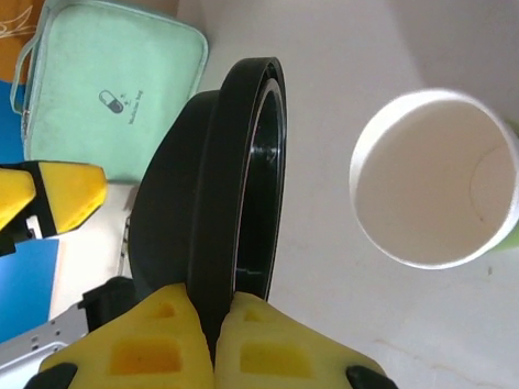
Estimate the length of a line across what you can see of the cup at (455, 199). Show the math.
Physical size ≈ 8.0 cm
Edge pixels: (455, 92), (455, 265)
Size in pixels = 265 - 92 = 173 px
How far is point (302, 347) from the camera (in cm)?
7.0
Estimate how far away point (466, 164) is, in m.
0.295
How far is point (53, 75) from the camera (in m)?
0.548
